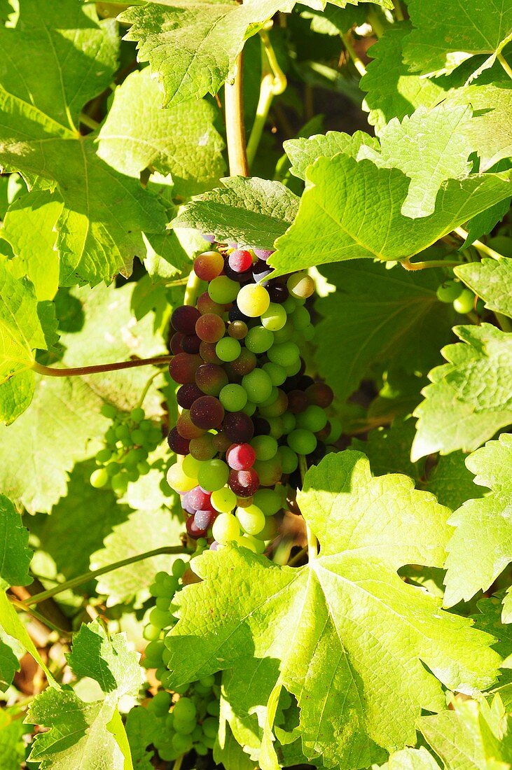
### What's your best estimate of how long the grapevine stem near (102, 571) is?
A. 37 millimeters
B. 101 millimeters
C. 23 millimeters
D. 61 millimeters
B. 101 millimeters

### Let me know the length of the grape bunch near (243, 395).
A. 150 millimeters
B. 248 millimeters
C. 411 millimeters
A. 150 millimeters

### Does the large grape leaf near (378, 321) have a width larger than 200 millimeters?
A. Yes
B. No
B. No

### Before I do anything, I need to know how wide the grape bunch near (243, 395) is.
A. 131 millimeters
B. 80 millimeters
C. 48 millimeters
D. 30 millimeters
B. 80 millimeters

